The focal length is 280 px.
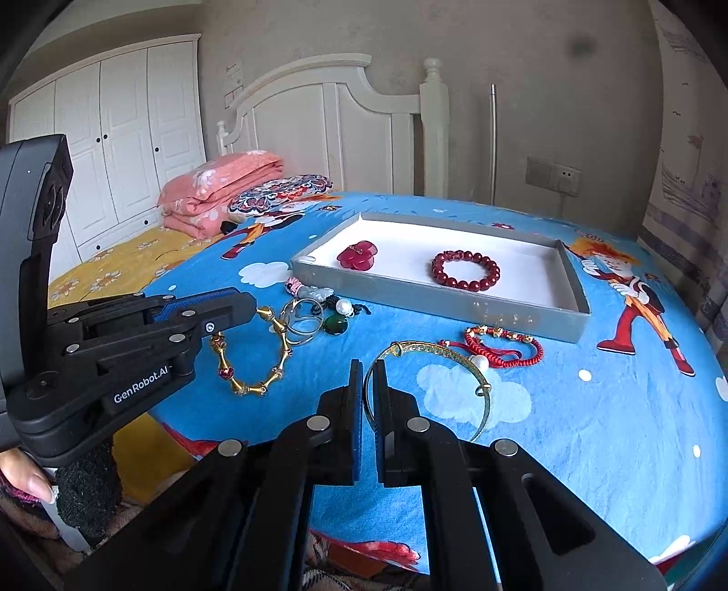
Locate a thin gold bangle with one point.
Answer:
(487, 387)

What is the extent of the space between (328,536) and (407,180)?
0.980m

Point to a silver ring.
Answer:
[303,318]

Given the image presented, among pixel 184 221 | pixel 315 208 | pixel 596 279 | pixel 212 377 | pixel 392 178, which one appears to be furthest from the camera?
pixel 184 221

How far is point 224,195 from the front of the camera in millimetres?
1012

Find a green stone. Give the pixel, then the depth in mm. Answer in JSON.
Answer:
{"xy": [337, 325], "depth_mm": 229}

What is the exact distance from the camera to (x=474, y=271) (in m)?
0.294

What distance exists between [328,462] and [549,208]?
90.5 centimetres

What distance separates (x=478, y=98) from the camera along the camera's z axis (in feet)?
2.120

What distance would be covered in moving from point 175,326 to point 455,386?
16.9cm

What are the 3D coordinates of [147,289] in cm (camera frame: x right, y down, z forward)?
(-33.4, -1.7, 33.3)

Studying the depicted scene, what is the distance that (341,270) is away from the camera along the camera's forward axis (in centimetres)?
25.7

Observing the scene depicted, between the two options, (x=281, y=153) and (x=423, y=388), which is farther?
(x=281, y=153)

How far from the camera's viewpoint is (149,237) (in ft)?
3.835

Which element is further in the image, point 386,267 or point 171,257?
point 171,257

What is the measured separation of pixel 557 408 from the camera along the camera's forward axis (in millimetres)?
148

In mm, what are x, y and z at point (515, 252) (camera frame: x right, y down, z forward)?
(195, -64, 327)

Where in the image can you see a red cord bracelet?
[505,348]

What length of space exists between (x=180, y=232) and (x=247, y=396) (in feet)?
4.333

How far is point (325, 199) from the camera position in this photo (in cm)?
57.8

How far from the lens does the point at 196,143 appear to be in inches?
65.87
